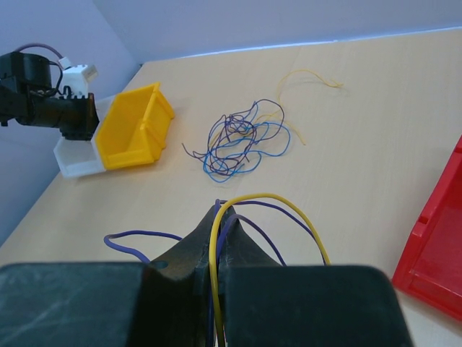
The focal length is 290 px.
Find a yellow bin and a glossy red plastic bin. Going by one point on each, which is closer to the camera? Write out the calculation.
Yellow bin: at (132, 134), depth ≈ 66.0 cm
Glossy red plastic bin: at (432, 242), depth ≈ 31.3 cm
Compare the depths: 31.3 < 66.0
Closer: glossy red plastic bin
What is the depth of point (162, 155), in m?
0.584
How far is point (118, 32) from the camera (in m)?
0.840
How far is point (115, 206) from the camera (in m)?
0.548
